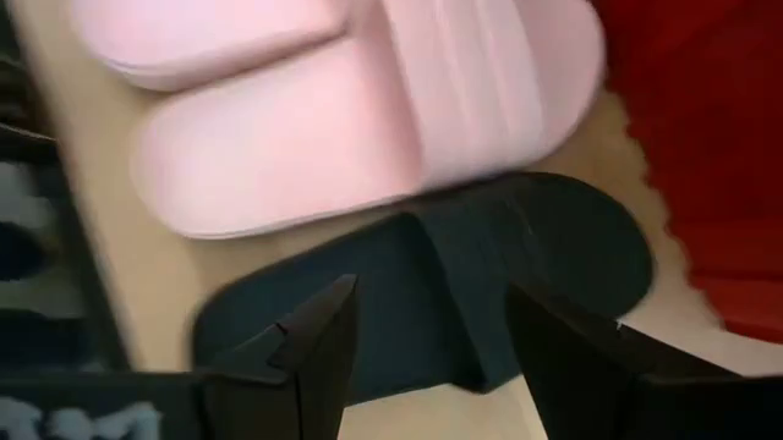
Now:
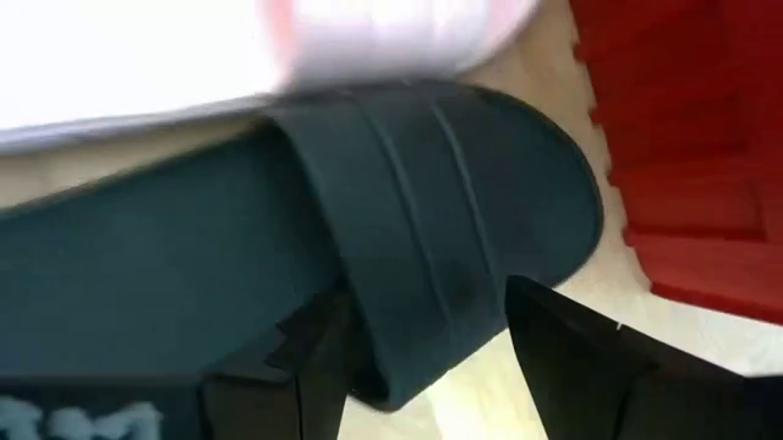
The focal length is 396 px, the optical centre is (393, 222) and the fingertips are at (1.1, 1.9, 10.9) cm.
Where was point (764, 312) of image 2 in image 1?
out of view
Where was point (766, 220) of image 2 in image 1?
out of view
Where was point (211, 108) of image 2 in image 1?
[370, 203]
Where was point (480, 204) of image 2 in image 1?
[546, 259]
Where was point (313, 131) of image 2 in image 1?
[437, 216]
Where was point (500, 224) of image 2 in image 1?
[564, 270]
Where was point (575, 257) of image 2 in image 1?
[635, 296]
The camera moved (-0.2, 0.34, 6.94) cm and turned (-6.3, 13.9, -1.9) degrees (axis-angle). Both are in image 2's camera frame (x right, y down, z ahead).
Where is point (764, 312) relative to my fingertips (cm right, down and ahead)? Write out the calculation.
Same point in image 1: out of view, so can't triangulate
Estimated depth ≈ 14.6 cm
Right of the camera ≈ 13.9 cm
Down from the camera ≈ 3.4 cm
From the fingertips = (right, down, depth) − fingertips = (13.9, 3.4, 14.6) − (1.1, 1.9, 10.9) = (12.8, 1.5, 3.7) cm
Would the fingertips close on that exact spot? no
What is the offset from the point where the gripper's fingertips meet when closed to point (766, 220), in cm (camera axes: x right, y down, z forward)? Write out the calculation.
Same point in image 1: out of view, so can't triangulate
Estimated depth ≈ 13.1 cm
Right of the camera ≈ 12.5 cm
Down from the camera ≈ -0.1 cm
From the fingertips = (right, down, depth) − fingertips = (12.5, -0.1, 13.1) − (1.1, 1.9, 10.9) = (11.4, -2.0, 2.2) cm
Would the fingertips close on that exact spot? no
